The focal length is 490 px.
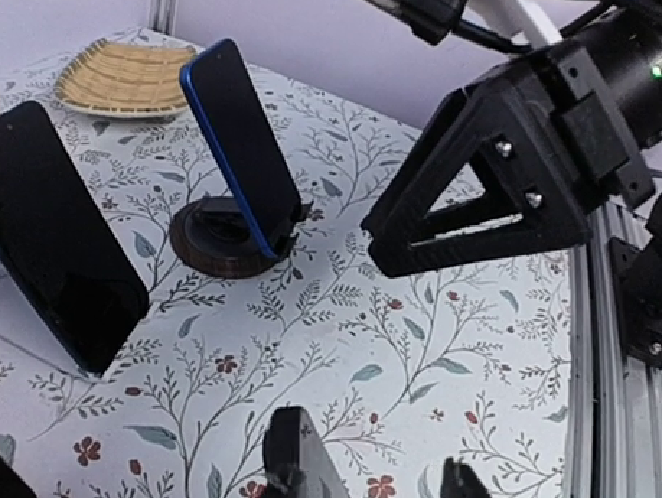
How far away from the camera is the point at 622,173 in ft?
0.48

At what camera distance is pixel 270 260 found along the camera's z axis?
0.38 metres

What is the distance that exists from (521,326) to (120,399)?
1.031 ft

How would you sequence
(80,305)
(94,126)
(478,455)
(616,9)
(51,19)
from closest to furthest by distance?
(616,9) → (80,305) → (478,455) → (94,126) → (51,19)

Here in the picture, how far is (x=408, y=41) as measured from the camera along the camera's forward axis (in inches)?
24.38

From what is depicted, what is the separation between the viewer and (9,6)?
1.509ft

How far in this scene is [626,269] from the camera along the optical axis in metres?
0.47

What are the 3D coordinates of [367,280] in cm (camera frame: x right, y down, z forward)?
(2.9, 2.5, 39.4)

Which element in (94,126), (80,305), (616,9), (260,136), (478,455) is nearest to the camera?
(616,9)

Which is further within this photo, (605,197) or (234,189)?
(234,189)

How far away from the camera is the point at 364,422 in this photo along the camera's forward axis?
0.972 ft

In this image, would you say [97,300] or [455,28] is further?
[97,300]

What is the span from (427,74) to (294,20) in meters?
0.21

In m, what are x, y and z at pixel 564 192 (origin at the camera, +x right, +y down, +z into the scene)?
(0.079, -0.019, 0.154)

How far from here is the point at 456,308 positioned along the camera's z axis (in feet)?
1.29

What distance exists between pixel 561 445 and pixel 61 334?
332 millimetres

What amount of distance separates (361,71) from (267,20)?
6.51 inches

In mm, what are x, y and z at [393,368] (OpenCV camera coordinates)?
(42, 84, 334)

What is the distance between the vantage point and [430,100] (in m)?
0.66

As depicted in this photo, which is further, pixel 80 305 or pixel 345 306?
pixel 345 306

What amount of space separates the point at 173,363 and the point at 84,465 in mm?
88

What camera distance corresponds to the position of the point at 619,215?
60.2cm

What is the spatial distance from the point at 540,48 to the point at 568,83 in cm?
2.1
